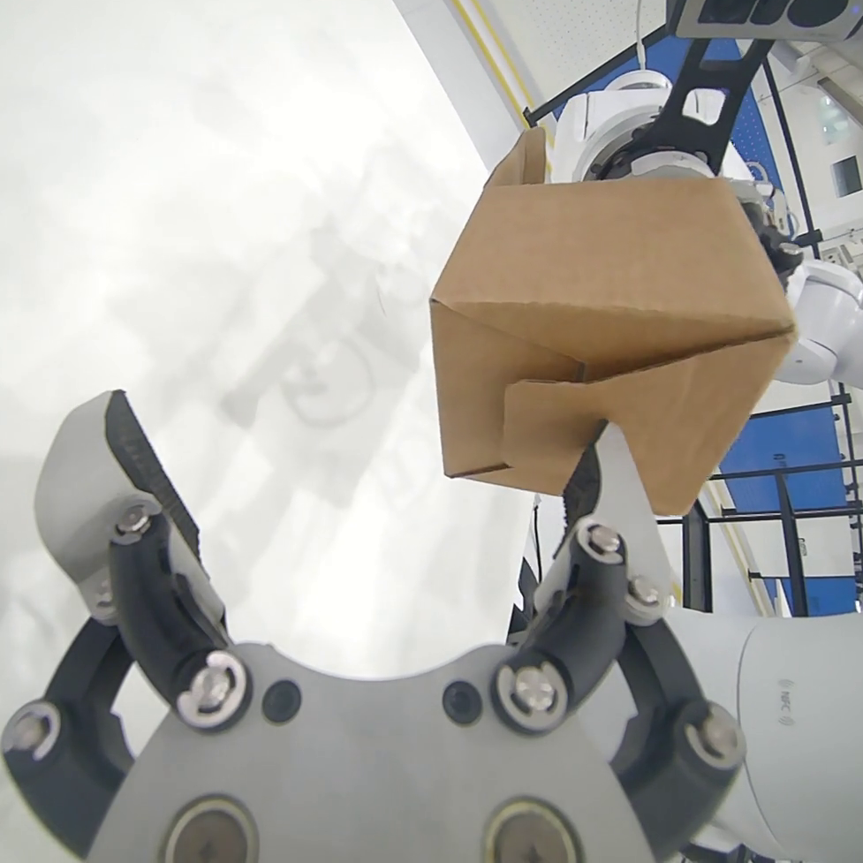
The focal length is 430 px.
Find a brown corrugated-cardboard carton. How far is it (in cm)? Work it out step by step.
Pixel: (636, 304)
Edges: (436, 286), (769, 380)
Span in the image = sqrt((769 - 436)^2 + (380 - 286)^2) = 346 px
Physical span: about 8.2 cm
Depth = focal length * physical span / span in the image = 430 * 8.2 / 346 = 10.2 cm
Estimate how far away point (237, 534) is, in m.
0.23
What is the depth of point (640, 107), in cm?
23.7
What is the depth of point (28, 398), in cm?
17.4
